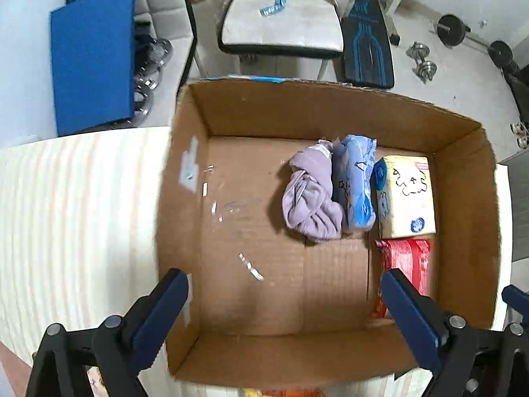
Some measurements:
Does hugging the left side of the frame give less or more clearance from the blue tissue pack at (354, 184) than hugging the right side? more
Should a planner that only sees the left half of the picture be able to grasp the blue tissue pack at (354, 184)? no
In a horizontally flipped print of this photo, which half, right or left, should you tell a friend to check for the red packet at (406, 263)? left
